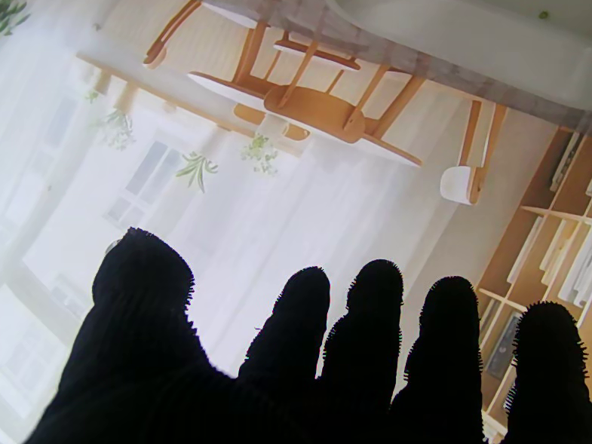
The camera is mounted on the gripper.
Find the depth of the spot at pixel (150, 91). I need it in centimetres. about 72.7 cm
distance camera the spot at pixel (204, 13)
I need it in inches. about 28.0 in
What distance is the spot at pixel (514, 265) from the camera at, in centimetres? about 45.0 cm
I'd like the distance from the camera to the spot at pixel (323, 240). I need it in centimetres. about 54.0 cm
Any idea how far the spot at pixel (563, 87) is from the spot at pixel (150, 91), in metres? about 0.633 m
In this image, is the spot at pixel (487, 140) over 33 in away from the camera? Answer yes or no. no
